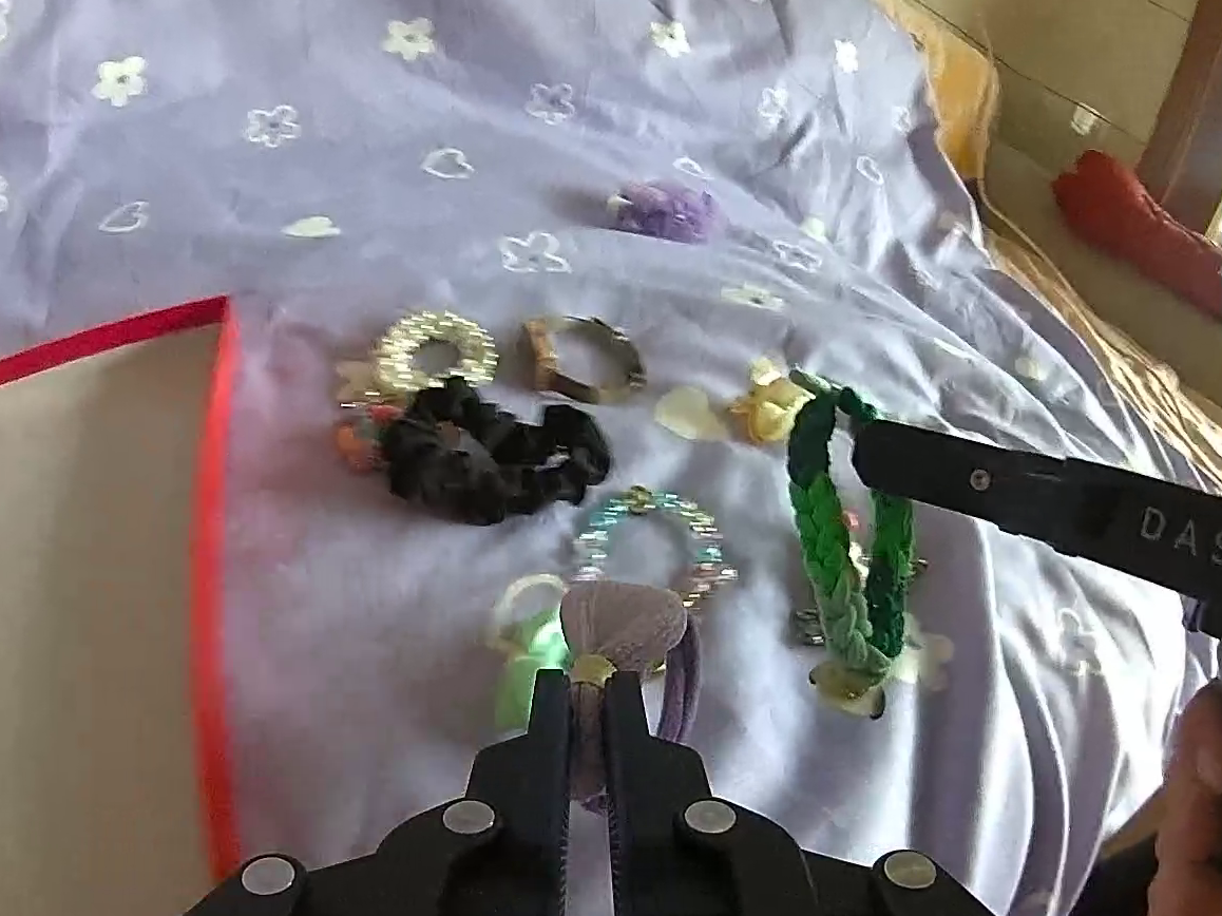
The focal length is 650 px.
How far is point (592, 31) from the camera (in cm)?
45.9
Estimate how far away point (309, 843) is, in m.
0.149
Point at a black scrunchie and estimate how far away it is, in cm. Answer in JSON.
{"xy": [463, 457], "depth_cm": 23.7}
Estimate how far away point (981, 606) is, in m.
0.226
